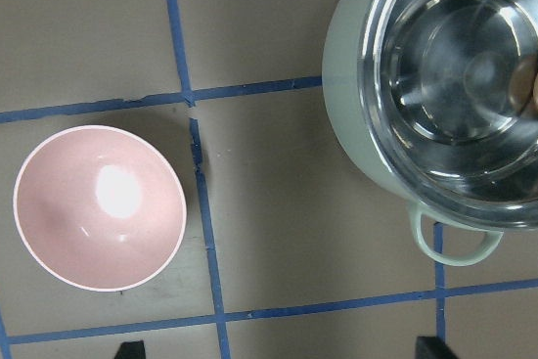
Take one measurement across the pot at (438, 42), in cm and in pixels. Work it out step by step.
Actual span ≈ 18.6 cm
Opposite edges: (327, 110), (534, 110)
Span in pixels = 534 − 327 = 207 px
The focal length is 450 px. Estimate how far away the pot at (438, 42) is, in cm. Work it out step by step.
Depth = focal length × actual span / span in pixels = 450 × 18.6 / 207 = 40.4 cm
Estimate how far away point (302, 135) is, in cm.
45.3
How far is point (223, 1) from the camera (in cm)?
42.5
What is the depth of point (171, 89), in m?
0.441
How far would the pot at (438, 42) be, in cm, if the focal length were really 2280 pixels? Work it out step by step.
Depth = focal length × actual span / span in pixels = 2280 × 18.6 / 207 = 204.9 cm
